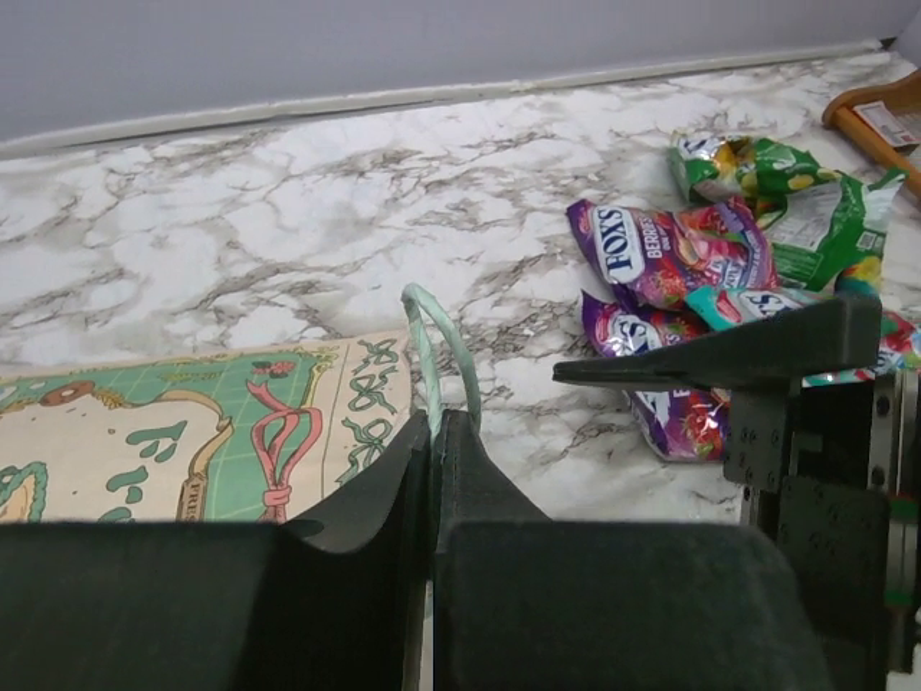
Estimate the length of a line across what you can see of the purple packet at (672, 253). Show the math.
Physical size ≈ 14.6 cm
Endpoints: (584, 255), (771, 252)
Apparent size = √((771 − 584)² + (255 − 252)²) = 187 px
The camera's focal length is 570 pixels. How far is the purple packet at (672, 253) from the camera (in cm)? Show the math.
Depth = focal length × physical size ÷ apparent size = 570 × 14.6 ÷ 187 = 44.5 cm
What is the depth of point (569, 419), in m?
0.40
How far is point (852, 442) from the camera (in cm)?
17.3
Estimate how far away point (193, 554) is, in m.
0.03
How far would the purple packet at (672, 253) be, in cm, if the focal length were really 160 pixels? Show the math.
Depth = focal length × physical size ÷ apparent size = 160 × 14.6 ÷ 187 = 12.5 cm
